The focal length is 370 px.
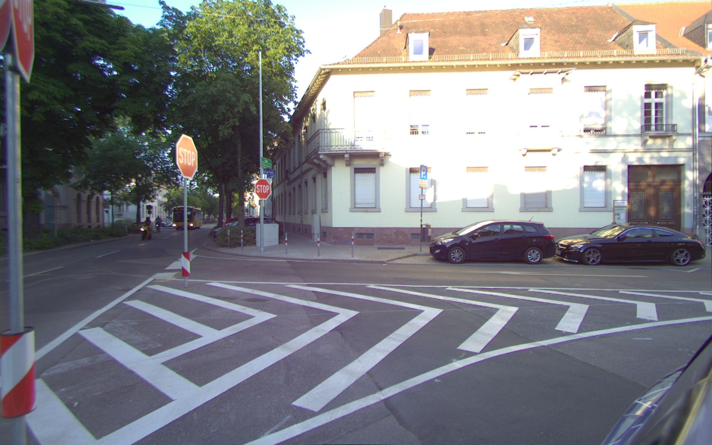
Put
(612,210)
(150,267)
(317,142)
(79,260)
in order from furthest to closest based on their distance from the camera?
(317,142) > (612,210) > (79,260) > (150,267)

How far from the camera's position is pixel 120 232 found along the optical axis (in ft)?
99.1

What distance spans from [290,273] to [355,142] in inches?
382

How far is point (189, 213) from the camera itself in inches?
1905

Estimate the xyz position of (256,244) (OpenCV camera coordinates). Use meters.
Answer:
(-4.85, 1.30, 18.81)

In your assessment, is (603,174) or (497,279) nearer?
(497,279)

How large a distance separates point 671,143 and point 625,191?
284 centimetres

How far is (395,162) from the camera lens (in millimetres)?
17708

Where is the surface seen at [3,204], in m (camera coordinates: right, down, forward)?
(-24.82, -0.95, 26.31)

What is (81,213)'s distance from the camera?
38711 mm

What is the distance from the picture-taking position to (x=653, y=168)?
673 inches

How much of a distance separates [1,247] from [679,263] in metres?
26.4

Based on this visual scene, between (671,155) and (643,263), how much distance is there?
7.52 m

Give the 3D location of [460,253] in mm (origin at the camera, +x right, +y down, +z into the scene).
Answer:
(3888, 1204, 13078)

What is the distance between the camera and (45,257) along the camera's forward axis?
49.2 feet

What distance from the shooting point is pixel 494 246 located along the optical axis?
42.3 ft

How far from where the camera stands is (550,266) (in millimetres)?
11758

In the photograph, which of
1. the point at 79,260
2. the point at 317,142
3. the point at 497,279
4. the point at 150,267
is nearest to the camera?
the point at 497,279

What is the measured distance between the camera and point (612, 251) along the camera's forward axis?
12713mm

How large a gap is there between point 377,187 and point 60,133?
16.0 m

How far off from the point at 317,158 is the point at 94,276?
1110 centimetres

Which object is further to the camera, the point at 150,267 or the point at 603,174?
the point at 603,174

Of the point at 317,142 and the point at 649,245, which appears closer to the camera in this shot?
the point at 649,245
